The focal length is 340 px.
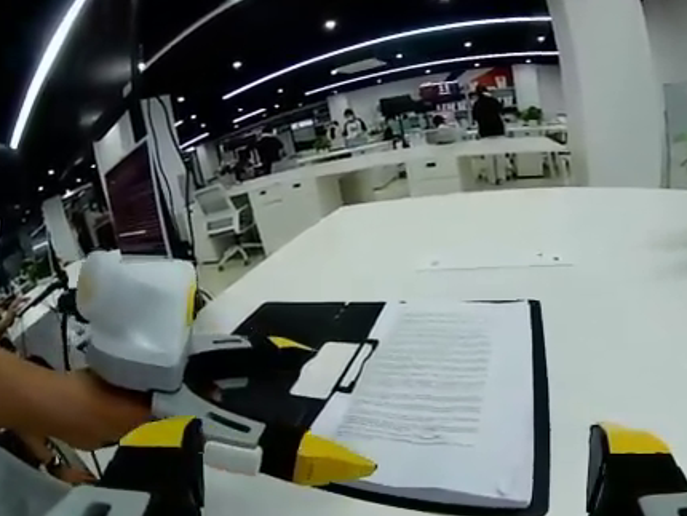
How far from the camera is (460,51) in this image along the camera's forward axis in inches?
208.19

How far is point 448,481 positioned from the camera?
0.211 meters

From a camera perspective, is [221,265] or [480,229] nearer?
[480,229]

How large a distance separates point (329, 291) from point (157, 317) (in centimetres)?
46.5

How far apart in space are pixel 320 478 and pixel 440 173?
2381mm

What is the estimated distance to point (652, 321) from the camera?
29.0cm

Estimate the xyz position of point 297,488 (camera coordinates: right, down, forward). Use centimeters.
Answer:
(-4.8, 20.5, 25.2)

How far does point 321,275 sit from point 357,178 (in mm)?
2926

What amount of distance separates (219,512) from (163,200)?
19.98 inches

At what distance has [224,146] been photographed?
18.548 ft

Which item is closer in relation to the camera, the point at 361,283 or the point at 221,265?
the point at 361,283

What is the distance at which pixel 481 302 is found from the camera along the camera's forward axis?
43.7 centimetres

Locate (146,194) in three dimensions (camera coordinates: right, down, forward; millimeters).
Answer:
(-376, -125, 554)

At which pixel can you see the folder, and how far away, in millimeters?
(540, 422), 239 millimeters

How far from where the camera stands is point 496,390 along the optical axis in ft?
0.937

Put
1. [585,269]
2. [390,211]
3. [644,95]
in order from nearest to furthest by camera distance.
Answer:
[585,269] → [390,211] → [644,95]

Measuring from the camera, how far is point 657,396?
0.199 metres

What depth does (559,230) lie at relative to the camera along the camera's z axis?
626mm
